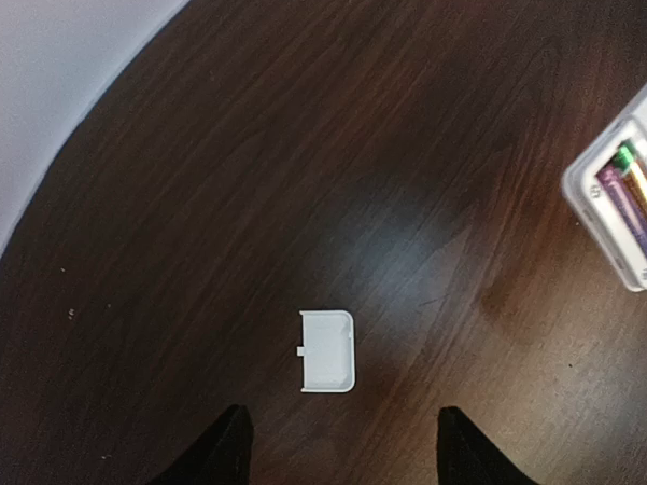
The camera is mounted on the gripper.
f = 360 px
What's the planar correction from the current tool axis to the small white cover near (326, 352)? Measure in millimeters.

11 mm to the left; 84 mm down.

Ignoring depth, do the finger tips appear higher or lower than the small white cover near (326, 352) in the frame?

Lower.

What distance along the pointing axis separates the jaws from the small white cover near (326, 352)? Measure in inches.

Approximately 4.8 in.

